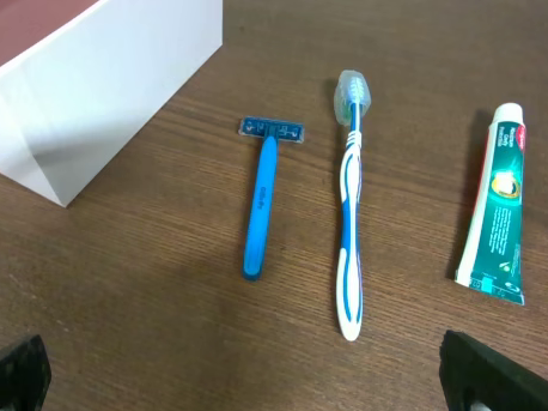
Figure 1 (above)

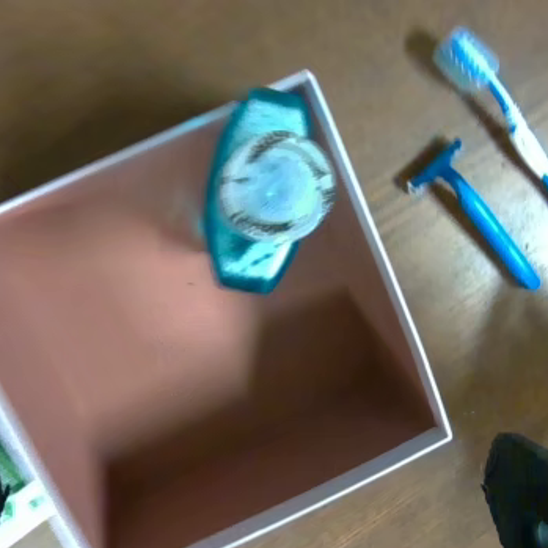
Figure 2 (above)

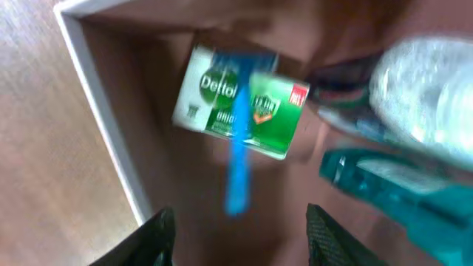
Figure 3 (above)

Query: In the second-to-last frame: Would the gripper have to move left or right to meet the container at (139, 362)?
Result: left
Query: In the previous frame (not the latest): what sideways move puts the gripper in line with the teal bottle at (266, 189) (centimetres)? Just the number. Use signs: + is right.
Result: +0.5
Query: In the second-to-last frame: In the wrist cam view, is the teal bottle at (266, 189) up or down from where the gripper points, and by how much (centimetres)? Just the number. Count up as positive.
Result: +3.3
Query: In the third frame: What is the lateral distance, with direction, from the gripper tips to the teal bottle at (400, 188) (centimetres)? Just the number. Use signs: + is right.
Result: +8.2
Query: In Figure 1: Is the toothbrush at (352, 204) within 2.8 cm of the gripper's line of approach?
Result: No
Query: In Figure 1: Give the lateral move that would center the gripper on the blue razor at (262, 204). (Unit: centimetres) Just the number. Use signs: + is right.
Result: +1.5
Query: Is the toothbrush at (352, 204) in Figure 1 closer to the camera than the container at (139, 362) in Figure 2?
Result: Yes
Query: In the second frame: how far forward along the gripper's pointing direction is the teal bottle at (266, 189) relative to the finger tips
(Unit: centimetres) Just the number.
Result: 6.8
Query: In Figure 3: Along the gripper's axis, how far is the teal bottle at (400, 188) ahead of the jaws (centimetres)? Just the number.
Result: 2.5
